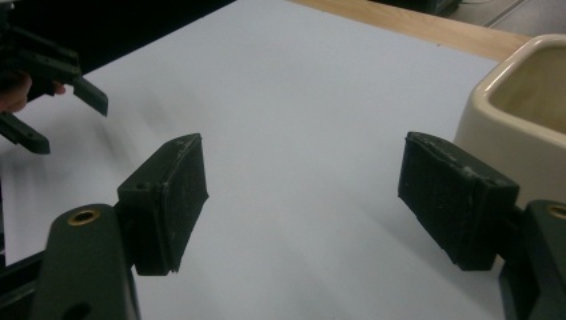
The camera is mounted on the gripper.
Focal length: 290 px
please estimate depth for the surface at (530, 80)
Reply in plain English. By my estimate, the surface at (530, 80) is 6.5 in from the camera.
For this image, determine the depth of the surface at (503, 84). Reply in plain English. In this image, the depth of the surface at (503, 84) is roughly 5.7 in.
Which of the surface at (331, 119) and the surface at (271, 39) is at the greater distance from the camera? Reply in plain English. Between the surface at (271, 39) and the surface at (331, 119), the one that lies farther from the camera is the surface at (271, 39).
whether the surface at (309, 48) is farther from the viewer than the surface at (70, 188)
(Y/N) Y
